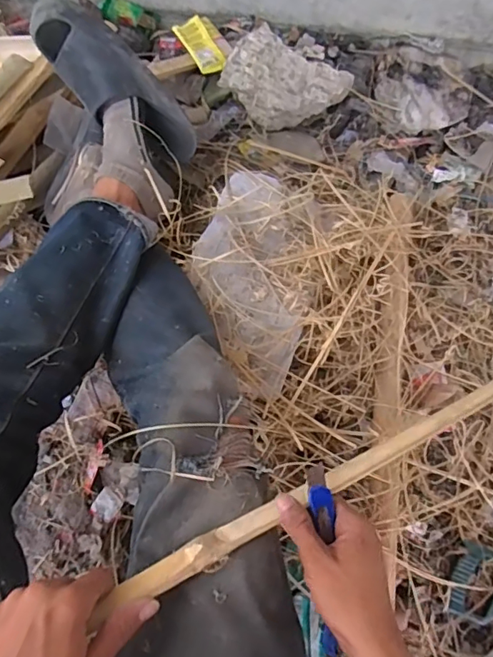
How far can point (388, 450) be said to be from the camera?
52.1 centimetres

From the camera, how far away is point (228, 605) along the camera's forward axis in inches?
16.38

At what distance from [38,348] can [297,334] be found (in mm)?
349

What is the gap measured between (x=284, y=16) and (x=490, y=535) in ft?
3.38

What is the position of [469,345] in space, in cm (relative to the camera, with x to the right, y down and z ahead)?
(36.7, 2.9, 82.8)

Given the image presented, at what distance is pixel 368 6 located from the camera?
1.02 metres

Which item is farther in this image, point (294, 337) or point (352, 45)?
point (352, 45)

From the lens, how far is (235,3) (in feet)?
3.36

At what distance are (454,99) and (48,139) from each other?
82.5cm

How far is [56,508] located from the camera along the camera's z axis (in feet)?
2.24

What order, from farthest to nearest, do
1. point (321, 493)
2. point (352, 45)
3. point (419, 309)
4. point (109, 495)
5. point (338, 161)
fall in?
point (352, 45)
point (338, 161)
point (419, 309)
point (109, 495)
point (321, 493)

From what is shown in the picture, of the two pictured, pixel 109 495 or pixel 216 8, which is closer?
pixel 109 495

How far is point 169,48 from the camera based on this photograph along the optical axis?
1.04 metres

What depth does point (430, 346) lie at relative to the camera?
0.79 metres

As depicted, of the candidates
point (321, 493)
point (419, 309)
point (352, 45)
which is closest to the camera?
point (321, 493)

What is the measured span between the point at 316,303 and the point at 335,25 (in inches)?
26.73

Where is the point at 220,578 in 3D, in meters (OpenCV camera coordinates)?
(-0.022, 0.211, 0.426)

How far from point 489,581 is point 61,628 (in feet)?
1.95

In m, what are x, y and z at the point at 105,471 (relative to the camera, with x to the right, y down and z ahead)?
(-0.195, 0.198, 0.695)

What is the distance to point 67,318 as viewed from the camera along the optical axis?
58.2 centimetres

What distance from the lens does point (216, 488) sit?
1.518 ft

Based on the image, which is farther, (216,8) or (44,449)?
(216,8)

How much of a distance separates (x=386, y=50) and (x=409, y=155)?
0.773 feet
